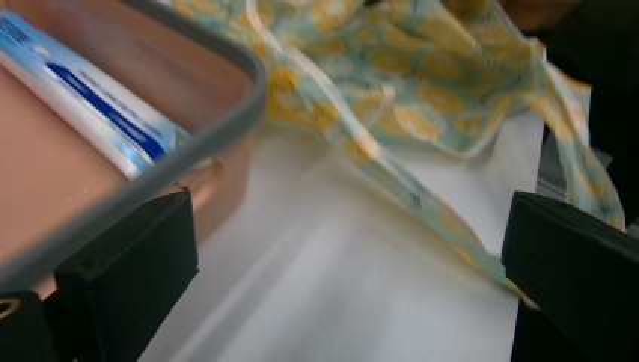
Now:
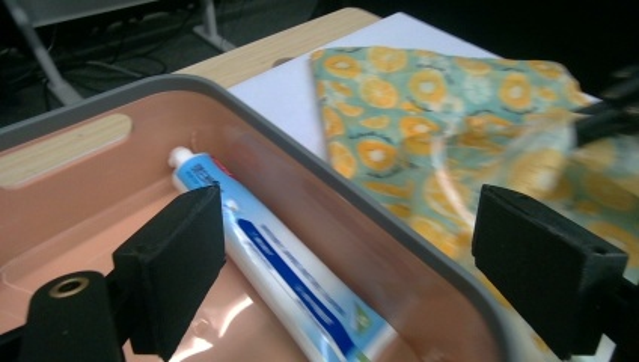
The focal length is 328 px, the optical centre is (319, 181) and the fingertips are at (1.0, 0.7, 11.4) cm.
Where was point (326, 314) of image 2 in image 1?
[141, 135]
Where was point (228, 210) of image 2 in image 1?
[36, 55]
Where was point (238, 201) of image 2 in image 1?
[51, 50]
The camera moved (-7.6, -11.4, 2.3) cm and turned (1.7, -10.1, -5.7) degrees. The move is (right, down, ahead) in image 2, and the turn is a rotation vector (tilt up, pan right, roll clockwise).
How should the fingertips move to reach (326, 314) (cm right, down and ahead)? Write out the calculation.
Match in image 1: (141, 135)
Lens distortion: small
Corrected for the turn = (141, 135) rotated by (-1.7, 10.1, 5.7) degrees = (215, 135)
Shift in y = 135 − 314 = -179 px
Pixels from centre = 135 − 181 = -46 px
Depth = (focal length × move down − pixels from centre × move ahead) / shift = (328 × (-11.4) − (-46) × 2.3) / (-179) = (-3739.2 − (-105.8)) / (-179) = -3633.4 / (-179) = 20.3 cm
Right of the camera = (x − centre x) × depth / focal length = (326 − 319) × 20.3 / 328 = 0.4 cm
Down from the camera = (y − centre y) × depth / focal length = (314 − 181) × 20.3 / 328 = 8.2 cm
From the fingertips = (right, down, depth) − fingertips = (0.4, 8.2, 20.3) − (1.0, 0.7, 11.4) = (-0.6, 7.5, 8.9) cm
Between the fingers? no
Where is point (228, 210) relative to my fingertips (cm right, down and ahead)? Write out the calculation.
Match in image 1: (36, 55)
Lens distortion: small
Corrected for the turn = (36, 55) rotated by (-1.7, 10.1, 5.7) degrees = (138, 59)
Shift in y = 59 − 210 = -151 px
Pixels from centre = 59 − 181 = -122 px
Depth = (focal length × move down − pixels from centre × move ahead) / shift = (328 × (-11.4) − (-122) × 2.3) / (-151) = (-3739.2 − (-280.6)) / (-151) = -3458.6 / (-151) = 22.9 cm
Right of the camera = (x − centre x) × depth / focal length = (228 − 319) × 22.9 / 328 = -6.4 cm
Down from the camera = (y − centre y) × depth / focal length = (210 − 181) × 22.9 / 328 = 2.0 cm
From the fingertips = (right, down, depth) − fingertips = (-6.4, 2.0, 22.9) − (1.0, 0.7, 11.4) = (-7.4, 1.3, 11.5) cm
Between the fingers? no
